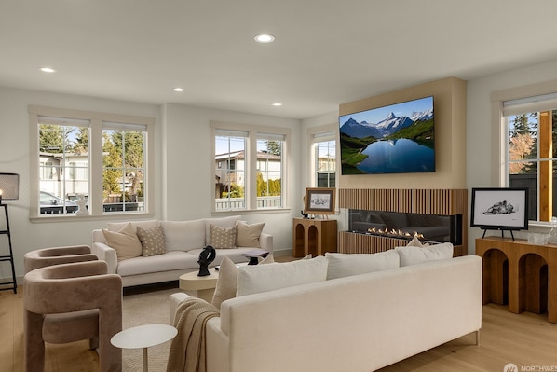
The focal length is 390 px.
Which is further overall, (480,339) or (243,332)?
(480,339)

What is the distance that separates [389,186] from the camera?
211 inches

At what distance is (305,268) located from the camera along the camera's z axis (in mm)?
2378

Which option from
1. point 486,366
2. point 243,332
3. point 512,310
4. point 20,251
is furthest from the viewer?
point 20,251

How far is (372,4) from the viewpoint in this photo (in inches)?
109

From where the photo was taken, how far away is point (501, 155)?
4.48 metres

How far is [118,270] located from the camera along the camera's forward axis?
174 inches

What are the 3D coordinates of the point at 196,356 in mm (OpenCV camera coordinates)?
(-469, 970, 2188)

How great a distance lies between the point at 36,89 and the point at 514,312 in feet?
20.7

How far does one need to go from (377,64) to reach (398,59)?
244 millimetres

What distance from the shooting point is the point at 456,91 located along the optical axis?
4.64m

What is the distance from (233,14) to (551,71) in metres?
3.36

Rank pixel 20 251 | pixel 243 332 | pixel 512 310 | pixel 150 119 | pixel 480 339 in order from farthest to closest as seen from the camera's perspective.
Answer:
pixel 150 119, pixel 20 251, pixel 512 310, pixel 480 339, pixel 243 332

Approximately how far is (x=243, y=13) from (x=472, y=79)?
3173mm

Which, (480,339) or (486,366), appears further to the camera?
(480,339)

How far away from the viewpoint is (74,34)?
3296 mm

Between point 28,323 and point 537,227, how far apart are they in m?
4.77

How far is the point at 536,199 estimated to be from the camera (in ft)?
14.0

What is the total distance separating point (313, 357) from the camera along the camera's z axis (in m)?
2.16

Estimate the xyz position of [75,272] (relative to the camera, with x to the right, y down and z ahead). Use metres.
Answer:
(-1.58, 0.68, 3.00)

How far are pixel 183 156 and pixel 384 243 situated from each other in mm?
3315

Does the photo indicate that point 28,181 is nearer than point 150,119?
Yes

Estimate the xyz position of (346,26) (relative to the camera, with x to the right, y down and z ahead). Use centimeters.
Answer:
(56, -130, 315)
